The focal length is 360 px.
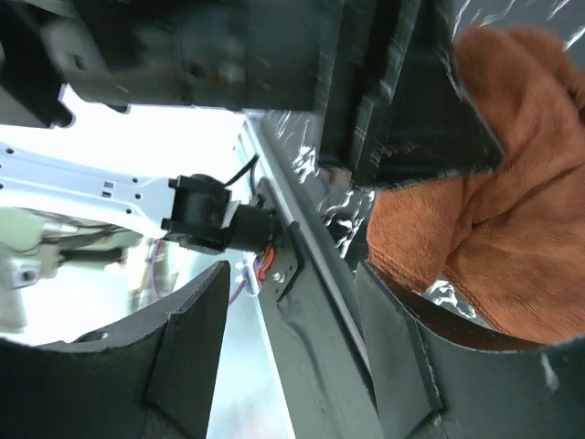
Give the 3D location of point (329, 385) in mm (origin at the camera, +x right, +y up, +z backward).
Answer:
(31, -152, -334)

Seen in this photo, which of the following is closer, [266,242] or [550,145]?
[550,145]

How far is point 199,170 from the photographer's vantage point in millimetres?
756

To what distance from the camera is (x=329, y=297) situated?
36.7cm

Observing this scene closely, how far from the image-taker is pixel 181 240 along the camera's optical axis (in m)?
0.416

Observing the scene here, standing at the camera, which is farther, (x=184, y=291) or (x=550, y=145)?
(x=550, y=145)

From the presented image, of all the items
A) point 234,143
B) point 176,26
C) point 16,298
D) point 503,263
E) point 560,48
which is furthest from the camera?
point 16,298

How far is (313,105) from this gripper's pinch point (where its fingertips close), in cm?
7.0

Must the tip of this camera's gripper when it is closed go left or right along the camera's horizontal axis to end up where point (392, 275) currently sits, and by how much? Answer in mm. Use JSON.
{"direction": "right", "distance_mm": 55}

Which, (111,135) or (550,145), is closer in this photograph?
(550,145)

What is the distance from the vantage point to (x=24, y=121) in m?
0.154

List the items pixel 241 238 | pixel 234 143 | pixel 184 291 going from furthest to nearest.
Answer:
pixel 234 143 → pixel 241 238 → pixel 184 291

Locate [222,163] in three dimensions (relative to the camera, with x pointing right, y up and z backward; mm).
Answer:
(-156, 128, -761)

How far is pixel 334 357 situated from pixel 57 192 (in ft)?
1.012

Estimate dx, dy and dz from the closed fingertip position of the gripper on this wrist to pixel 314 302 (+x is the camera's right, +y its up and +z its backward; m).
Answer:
(0.022, -0.065, -0.234)

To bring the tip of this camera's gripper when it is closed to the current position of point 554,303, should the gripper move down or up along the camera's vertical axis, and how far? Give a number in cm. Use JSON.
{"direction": "down", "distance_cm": 2.2}

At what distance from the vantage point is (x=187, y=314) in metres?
0.092

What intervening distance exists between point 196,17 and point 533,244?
197 mm

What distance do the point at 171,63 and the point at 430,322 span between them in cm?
12.7

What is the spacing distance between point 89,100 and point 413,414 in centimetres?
16.4

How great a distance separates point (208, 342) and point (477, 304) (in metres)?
0.178

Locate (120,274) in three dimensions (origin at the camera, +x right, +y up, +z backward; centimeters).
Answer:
(-67.9, -19.8, -137.3)

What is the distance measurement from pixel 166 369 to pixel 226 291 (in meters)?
0.063

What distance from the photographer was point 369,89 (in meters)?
0.137

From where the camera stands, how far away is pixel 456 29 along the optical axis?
0.945ft

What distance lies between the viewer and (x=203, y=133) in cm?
71.4

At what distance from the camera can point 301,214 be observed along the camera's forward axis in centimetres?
45.2
